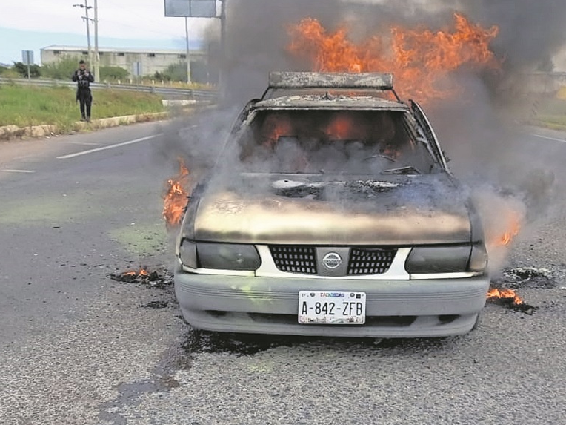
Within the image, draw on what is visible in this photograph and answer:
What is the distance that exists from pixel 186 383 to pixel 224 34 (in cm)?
658

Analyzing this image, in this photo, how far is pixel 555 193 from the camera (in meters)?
7.88

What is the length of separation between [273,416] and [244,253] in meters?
0.77

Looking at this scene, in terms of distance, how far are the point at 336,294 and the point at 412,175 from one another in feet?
3.93

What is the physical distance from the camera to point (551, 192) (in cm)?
766

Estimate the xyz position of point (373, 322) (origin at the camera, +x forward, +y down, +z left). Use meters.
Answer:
(2.91, 0.53, -0.44)

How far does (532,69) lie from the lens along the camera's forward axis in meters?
7.63

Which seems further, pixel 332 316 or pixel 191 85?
pixel 191 85

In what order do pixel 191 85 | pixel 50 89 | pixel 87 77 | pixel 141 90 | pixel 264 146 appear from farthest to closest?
pixel 141 90
pixel 50 89
pixel 87 77
pixel 191 85
pixel 264 146

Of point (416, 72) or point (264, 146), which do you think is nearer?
point (264, 146)

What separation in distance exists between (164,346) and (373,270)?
1228 millimetres

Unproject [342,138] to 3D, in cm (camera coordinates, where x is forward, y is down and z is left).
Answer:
(424, -53, -43)

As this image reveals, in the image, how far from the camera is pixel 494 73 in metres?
7.36

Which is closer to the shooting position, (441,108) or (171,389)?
(171,389)

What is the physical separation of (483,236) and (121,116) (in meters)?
19.2

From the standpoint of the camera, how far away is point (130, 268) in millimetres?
4573

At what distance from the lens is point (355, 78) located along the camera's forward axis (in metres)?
4.58

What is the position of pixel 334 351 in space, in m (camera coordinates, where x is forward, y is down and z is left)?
(3.20, 0.74, -0.27)

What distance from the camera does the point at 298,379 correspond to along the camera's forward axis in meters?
2.91

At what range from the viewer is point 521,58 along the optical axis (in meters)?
7.54

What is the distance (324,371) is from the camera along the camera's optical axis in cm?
299

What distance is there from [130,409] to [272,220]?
108 centimetres

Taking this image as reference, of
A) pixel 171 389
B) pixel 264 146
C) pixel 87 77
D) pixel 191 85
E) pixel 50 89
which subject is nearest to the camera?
pixel 171 389
